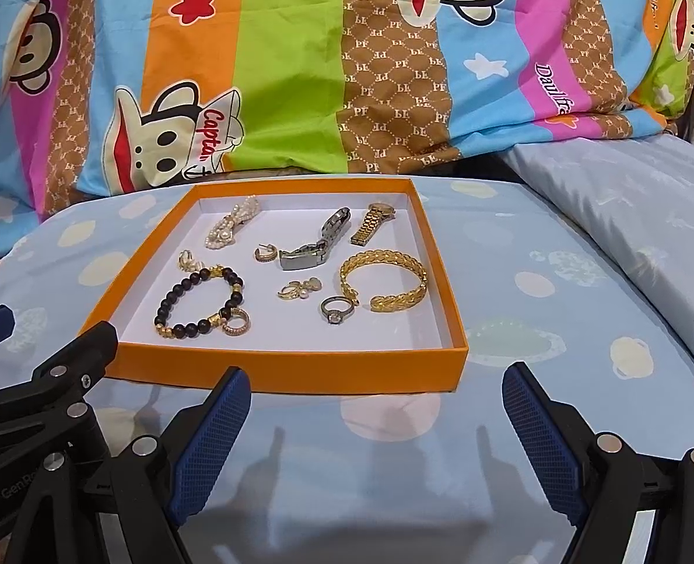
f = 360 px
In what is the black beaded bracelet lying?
In the orange-rimmed white box.

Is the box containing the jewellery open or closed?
The box is open.

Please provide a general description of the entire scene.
A shallow white box with an orange rim rests on light blue patterned fabric and holds assorted jewellery, including bracelets, rings and watches. Behind it is a colourful striped fabric printed with cartoon monkeys. Black gripper parts with blue pads are visible in the foreground.

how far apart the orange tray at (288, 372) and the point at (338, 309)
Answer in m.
The 3D distance between the orange tray at (288, 372) and the point at (338, 309) comes to 0.070 meters.

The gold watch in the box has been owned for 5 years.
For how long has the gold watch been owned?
5 years.

